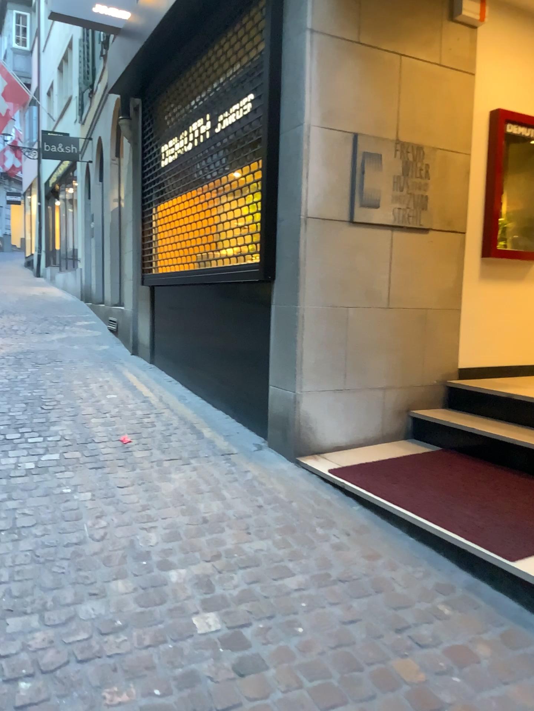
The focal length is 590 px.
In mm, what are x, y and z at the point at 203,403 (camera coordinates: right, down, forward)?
(-497, 435, 4656)

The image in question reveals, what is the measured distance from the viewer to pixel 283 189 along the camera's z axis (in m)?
3.48

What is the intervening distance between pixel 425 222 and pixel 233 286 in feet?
4.42

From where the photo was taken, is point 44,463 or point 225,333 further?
point 225,333

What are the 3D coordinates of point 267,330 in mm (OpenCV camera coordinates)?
(7, -107, 3658)

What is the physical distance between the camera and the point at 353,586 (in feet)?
7.09

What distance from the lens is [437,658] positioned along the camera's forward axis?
5.87ft

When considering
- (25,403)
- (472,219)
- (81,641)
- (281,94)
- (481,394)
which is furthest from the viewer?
(25,403)

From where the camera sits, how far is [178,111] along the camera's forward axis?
4.93 metres

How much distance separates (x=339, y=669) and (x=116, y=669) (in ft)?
2.11

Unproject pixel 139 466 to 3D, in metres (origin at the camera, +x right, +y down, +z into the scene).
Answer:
(-0.70, 0.66, 3.26)

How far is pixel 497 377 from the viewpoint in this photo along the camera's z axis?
3.83 meters

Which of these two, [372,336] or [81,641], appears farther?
[372,336]

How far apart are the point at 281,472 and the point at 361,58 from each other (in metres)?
2.43

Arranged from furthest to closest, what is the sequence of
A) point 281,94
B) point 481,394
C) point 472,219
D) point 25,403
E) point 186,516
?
point 25,403 > point 472,219 > point 481,394 > point 281,94 > point 186,516

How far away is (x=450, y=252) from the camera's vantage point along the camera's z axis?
12.7 feet

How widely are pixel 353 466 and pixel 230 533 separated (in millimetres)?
944

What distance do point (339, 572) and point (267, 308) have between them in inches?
73.2

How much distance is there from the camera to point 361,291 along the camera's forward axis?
11.8ft

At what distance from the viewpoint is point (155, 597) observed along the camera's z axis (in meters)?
2.04

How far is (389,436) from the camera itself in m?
3.75

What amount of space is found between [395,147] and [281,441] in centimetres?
193

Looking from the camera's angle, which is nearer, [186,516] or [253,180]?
[186,516]
